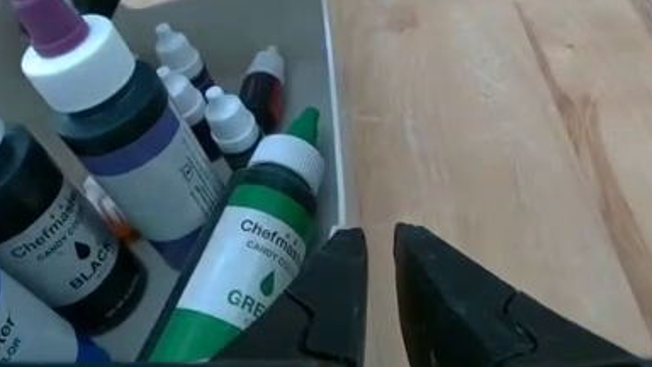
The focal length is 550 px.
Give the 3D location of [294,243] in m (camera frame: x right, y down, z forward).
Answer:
(-0.010, 0.019, 0.174)

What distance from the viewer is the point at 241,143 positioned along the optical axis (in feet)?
0.665

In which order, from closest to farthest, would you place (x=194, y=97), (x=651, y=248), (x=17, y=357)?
(x=17, y=357), (x=651, y=248), (x=194, y=97)

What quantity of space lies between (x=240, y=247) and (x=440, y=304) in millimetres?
96

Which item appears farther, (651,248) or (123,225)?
(123,225)

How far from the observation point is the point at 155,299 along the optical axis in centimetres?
20.2

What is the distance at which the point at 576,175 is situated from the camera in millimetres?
194

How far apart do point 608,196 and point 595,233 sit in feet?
0.053

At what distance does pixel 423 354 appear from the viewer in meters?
0.089

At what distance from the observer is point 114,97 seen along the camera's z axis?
0.496 feet

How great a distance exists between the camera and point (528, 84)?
228 mm

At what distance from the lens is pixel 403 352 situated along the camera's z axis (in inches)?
6.78

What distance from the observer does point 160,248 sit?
0.198 metres

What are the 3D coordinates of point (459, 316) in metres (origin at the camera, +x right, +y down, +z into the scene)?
(0.017, 0.017, 0.071)

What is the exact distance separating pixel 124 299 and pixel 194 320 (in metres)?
0.056

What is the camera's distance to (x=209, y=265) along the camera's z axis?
161 mm

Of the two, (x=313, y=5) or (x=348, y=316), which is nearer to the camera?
(x=348, y=316)

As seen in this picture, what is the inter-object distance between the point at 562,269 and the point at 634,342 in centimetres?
2.8

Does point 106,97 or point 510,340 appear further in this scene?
point 106,97

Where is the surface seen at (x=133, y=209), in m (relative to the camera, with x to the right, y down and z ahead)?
(-0.063, 0.008, 0.179)

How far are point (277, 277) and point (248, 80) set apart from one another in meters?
0.104

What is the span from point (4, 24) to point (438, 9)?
19.9 cm

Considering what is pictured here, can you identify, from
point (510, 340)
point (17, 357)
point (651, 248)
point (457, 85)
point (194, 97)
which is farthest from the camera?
point (457, 85)
